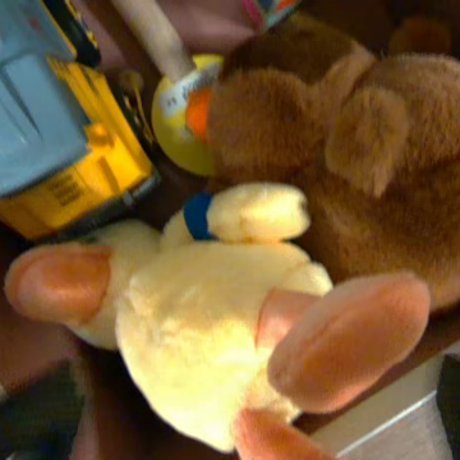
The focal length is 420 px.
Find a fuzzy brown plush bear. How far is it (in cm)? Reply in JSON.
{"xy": [394, 134], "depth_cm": 10.7}
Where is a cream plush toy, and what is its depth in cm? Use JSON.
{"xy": [252, 349], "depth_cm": 11.1}
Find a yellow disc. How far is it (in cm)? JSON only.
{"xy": [187, 151], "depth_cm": 17.1}
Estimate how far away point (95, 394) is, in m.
0.149
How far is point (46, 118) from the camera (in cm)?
11.4
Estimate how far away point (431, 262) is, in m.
0.112
